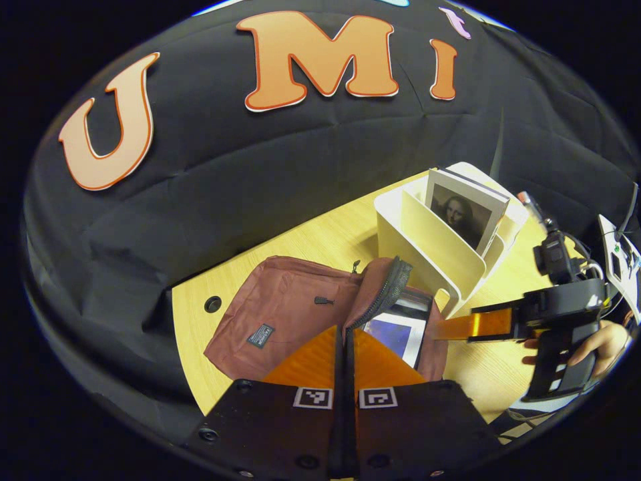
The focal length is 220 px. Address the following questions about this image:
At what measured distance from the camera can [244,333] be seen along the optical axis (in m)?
0.329

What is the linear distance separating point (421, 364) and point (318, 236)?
460 millimetres

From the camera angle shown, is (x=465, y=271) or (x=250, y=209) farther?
(x=250, y=209)

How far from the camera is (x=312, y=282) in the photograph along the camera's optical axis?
1.289 ft

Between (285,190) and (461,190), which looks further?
(285,190)

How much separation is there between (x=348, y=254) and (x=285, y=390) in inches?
19.61

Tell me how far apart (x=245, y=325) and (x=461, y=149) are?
1.115 metres

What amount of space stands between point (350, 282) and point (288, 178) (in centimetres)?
31.3

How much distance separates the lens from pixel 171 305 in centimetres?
52.0

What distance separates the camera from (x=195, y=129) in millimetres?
298

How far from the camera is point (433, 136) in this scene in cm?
61.4

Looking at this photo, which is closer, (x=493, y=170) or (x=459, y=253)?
(x=459, y=253)

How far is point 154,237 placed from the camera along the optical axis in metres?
0.408

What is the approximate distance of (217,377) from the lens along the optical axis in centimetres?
34.1

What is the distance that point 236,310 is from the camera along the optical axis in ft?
1.187

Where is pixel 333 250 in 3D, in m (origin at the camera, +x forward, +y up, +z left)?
(0.573, -0.032, -0.035)

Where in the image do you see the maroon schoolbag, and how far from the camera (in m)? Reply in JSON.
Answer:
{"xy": [278, 314], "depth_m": 0.365}

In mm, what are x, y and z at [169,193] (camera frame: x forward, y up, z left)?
(361, 114, 323)
